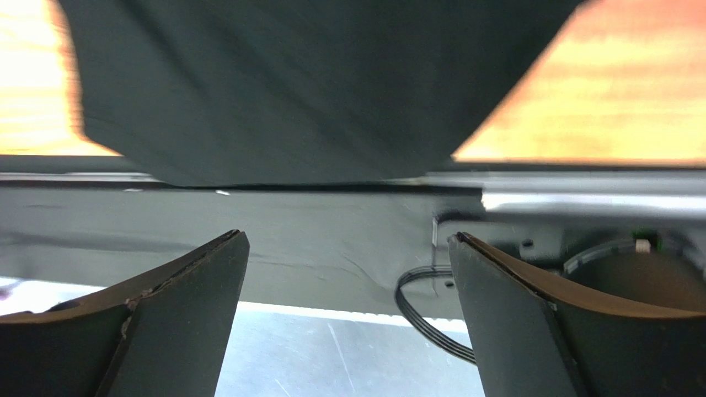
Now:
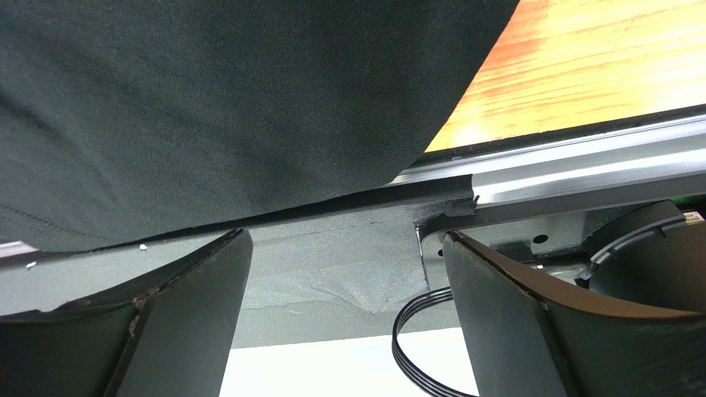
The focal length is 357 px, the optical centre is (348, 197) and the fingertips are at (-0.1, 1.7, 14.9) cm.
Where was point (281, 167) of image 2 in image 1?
[348, 148]
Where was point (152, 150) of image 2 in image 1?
[264, 117]
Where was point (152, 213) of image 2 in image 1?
[243, 166]
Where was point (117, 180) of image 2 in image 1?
[229, 135]
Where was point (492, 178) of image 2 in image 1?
[500, 190]
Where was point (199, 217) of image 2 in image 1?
[275, 176]
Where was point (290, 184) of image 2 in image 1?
[350, 163]
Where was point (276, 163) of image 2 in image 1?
[345, 145]
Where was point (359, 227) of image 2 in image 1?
[390, 209]
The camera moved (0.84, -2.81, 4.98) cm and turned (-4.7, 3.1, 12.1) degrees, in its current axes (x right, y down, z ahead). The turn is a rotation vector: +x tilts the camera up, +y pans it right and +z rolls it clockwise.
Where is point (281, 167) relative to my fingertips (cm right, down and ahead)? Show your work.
Match in image 1: (348, 148)
Lens distortion: small
Without the rotation = (348, 148) rotated by (4.7, -3.1, -12.1) degrees = (315, 121)
Disparity in y = 121 - 167 = -46 px
Pixels from centre = 121 - 197 = -76 px
Depth = (focal length * move down - pixels from centre * move ahead) / disparity = (357 * (-2.81) - (-76) * 4.98) / (-46) = (-1003.17 - (-378.48)) / (-46) = -624.69 / (-46) = 13.6 cm
Right of the camera = (x - centre x) * depth / focal length = (281 - 348) * 13.6 / 357 = -2.6 cm
Down from the camera = (y - centre y) * depth / focal length = (167 - 197) * 13.6 / 357 = -1.1 cm
Offset = (right, down, depth) - fingertips = (-2.6, -1.1, 13.6) - (-0.1, 1.7, 14.9) = (-2.5, -2.8, -1.3) cm
Would the fingertips close on that exact spot? no
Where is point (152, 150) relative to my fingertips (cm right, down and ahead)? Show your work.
Match in image 1: (264, 117)
Lens distortion: small
Without the rotation = (264, 117) rotated by (4.7, -3.1, -12.1) degrees = (223, 107)
Disparity in x = 223 - 152 = 71 px
Pixels from centre = 223 - 348 = -125 px
Depth = (focal length * move right - pixels from centre * move ahead) / disparity = (357 * 0.84 - (-125) * 4.98) / 71 = (299.88 - (-622.5)) / 71 = 922.38 / 71 = 13.0 cm
Right of the camera = (x - centre x) * depth / focal length = (152 - 348) * 13.0 / 357 = -7.1 cm
Down from the camera = (y - centre y) * depth / focal length = (150 - 197) * 13.0 / 357 = -1.7 cm
Offset = (right, down, depth) - fingertips = (-7.1, -1.7, 13.0) - (-0.1, 1.7, 14.9) = (-7.0, -3.4, -1.9) cm
Would the fingertips close on that exact spot? no
